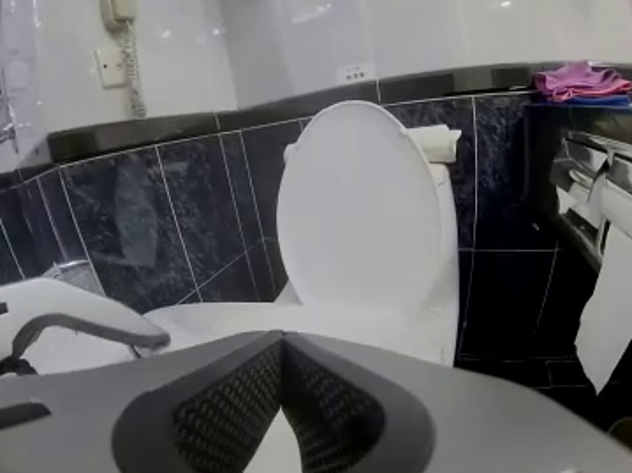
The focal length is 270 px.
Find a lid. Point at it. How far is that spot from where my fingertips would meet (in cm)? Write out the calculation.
Where the fingertips would meet: at (269, 324), depth ≈ 10.7 cm
Lid: at (360, 201), depth ≈ 52.0 cm
Ahead = object depth − fingertip depth = 52.0 − 10.7 = 41.3 cm
Right of the fingertips ≈ 15.5 cm
Down from the fingertips ≈ -4.8 cm
Total distance = √(ahead² + right² + down²) = √(41.3² + 15.5² + (-4.8)²) = 44.4 cm
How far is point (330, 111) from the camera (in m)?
0.528
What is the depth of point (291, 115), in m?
0.768
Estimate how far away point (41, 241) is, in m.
0.742
